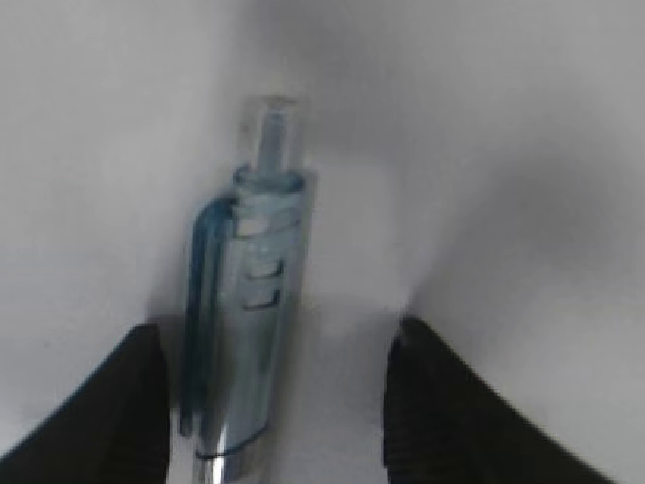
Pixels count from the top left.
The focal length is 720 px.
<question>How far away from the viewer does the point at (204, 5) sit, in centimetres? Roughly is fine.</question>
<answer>10 cm.</answer>
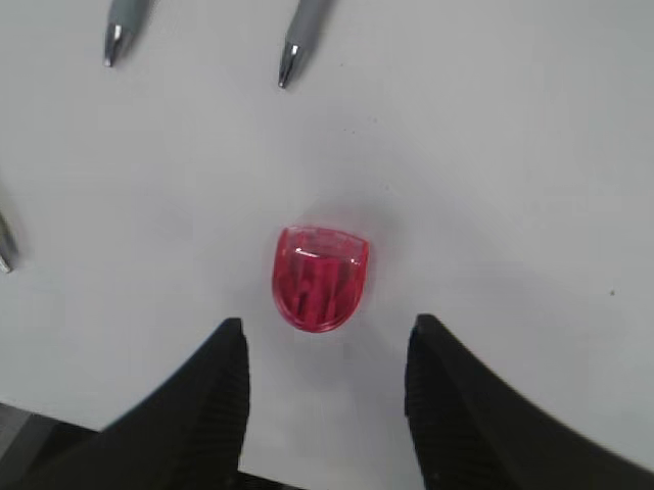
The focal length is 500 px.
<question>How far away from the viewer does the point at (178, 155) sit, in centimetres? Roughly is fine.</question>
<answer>21 cm.</answer>
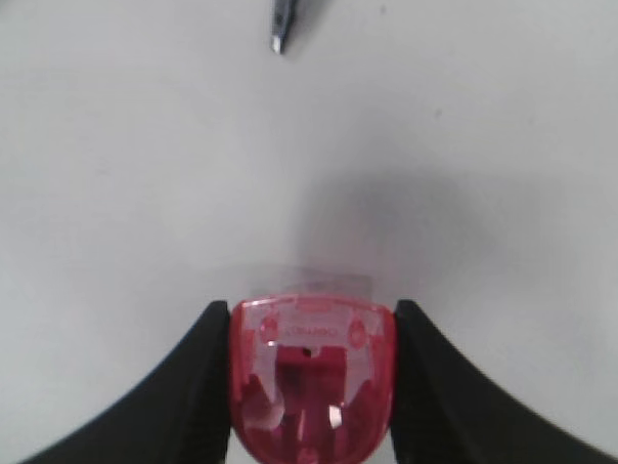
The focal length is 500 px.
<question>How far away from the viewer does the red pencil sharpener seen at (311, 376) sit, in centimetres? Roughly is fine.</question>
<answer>10 cm.</answer>
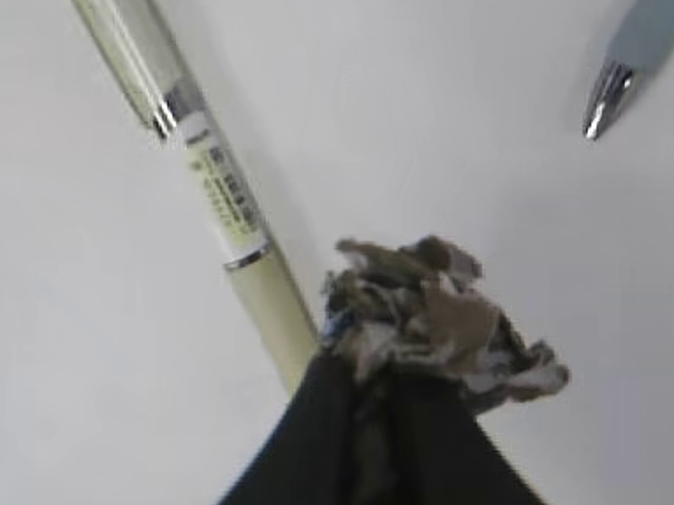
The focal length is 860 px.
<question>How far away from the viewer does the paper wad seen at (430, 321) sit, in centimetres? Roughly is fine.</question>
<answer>12 cm.</answer>
